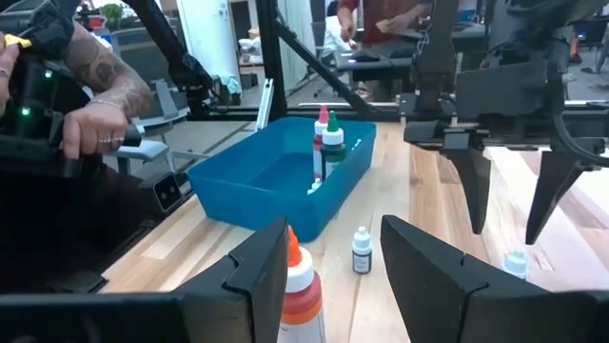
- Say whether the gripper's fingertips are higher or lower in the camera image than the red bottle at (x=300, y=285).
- Higher
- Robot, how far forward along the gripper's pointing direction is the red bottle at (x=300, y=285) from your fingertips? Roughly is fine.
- 2 in
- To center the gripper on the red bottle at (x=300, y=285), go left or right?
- Left
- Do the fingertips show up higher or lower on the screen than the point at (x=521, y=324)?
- Higher
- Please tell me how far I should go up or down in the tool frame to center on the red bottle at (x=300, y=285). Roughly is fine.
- Down by 3 in
